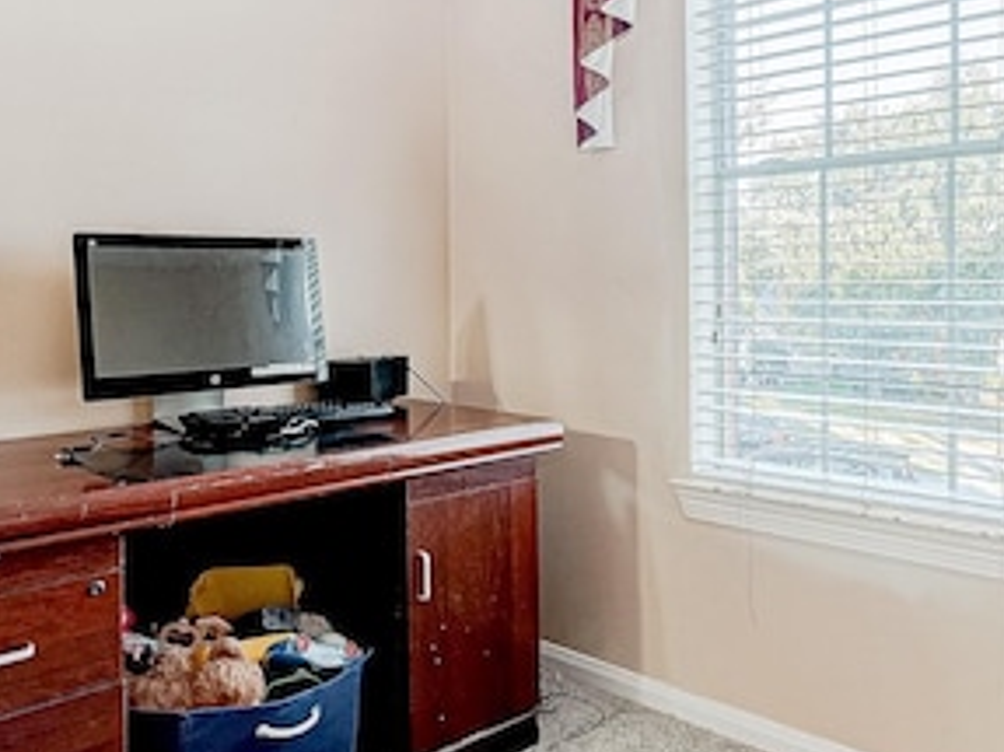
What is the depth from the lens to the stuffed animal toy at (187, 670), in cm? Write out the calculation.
Opposite edges: (126, 676), (265, 677)
Real size across the line of sight ~ 27.6 cm
Size in pixels = sqrt((265 - 126)**2 + (677 - 676)**2) = 139 px
Focal length ~ 1030 px
Distance from the camera = focal length * real size / size in pixels = 1030 * 27.6 / 139 = 204.5 cm
